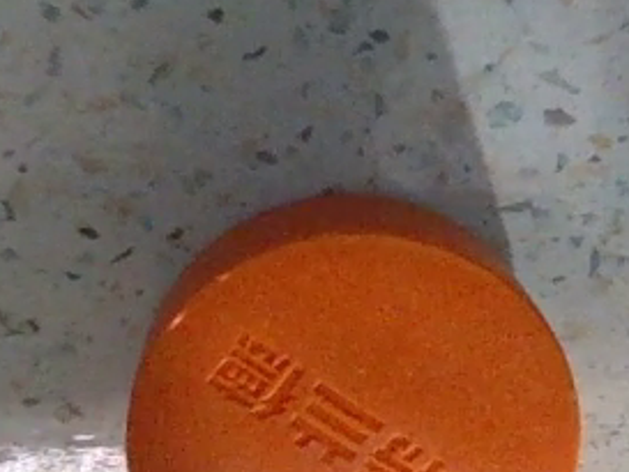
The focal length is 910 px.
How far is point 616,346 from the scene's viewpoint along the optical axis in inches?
4.57

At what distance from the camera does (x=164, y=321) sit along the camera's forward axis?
3.93 inches

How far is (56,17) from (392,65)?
0.129ft

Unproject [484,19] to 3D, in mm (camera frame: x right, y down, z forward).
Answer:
(20, -25, 105)

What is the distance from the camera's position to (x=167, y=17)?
104 mm

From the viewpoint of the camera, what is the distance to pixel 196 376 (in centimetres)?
9.6

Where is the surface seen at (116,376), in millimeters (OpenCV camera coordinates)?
(-25, 18, 114)

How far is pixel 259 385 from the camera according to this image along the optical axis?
96 mm

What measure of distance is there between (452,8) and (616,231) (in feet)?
0.112

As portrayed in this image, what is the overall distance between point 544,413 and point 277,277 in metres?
0.033

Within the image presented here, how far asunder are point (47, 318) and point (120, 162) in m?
0.022

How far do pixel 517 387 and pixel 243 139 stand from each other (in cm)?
4.2

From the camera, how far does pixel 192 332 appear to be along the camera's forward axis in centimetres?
9.6

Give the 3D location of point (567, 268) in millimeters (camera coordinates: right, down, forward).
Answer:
(32, 4, 113)

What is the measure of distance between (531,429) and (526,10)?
0.048m

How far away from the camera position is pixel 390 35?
105 mm

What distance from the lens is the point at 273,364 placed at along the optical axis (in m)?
0.096

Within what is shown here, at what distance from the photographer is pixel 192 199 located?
0.109 meters
